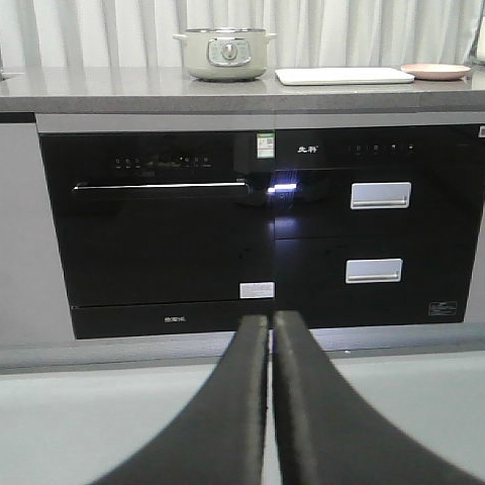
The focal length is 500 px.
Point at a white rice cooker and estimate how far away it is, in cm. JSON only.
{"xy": [218, 55], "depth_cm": 136.6}
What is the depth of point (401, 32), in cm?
180.7
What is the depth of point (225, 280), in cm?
144.3
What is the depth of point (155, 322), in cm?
148.2
